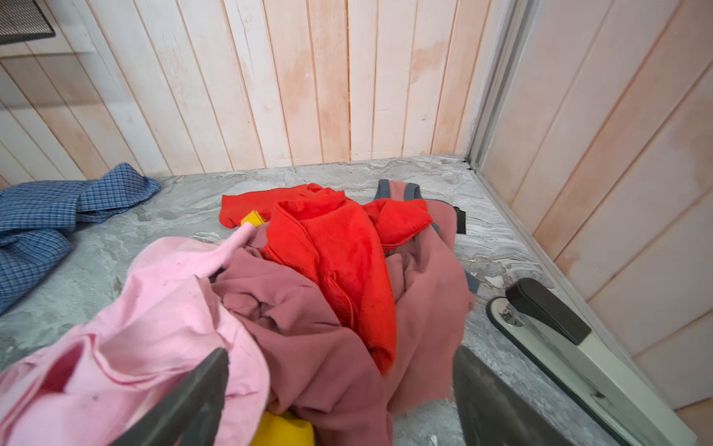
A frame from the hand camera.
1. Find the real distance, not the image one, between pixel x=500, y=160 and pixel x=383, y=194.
Roughly 10.8 inches in a straight line.
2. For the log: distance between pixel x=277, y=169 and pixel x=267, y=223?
Looks like 9.5 inches.
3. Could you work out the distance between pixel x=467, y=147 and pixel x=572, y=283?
12.6 inches
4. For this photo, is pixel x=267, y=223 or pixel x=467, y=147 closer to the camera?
Pixel x=267, y=223 is in front.
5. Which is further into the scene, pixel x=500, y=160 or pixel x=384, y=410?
That would be pixel x=500, y=160.
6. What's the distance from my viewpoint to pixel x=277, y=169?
Pixel x=277, y=169 sits about 21.7 inches away.
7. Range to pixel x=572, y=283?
Somewhere near 14.6 inches.
